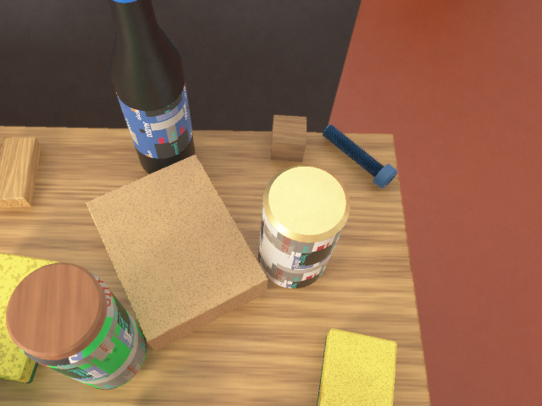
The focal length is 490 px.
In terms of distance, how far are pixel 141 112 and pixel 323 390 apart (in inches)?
10.85

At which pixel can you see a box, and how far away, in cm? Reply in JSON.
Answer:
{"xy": [176, 251], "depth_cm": 43.2}

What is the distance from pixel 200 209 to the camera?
45.2 centimetres

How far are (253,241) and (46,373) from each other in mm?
220

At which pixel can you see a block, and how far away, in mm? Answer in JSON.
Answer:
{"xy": [16, 172], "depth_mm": 484}

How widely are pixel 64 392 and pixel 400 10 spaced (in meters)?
1.564

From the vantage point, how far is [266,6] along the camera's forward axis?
775 mm

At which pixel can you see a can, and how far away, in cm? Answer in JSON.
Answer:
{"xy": [301, 224], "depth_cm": 36.3}

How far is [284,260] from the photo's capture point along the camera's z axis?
0.405 m

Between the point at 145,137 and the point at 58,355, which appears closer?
the point at 58,355

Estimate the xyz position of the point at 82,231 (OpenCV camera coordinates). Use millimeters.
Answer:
(-187, 28, 481)

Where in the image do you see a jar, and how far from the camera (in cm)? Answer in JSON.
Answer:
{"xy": [75, 326], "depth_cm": 29.1}

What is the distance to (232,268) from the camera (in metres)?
0.428

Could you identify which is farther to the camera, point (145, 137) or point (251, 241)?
point (251, 241)

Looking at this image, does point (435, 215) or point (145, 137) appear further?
point (435, 215)

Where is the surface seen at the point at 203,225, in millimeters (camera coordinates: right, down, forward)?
(-61, 20, 445)

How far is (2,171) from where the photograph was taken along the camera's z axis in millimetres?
484

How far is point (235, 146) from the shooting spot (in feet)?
1.758

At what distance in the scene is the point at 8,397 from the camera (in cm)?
40.9

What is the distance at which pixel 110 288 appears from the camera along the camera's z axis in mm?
457

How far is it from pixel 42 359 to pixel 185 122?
0.789 feet
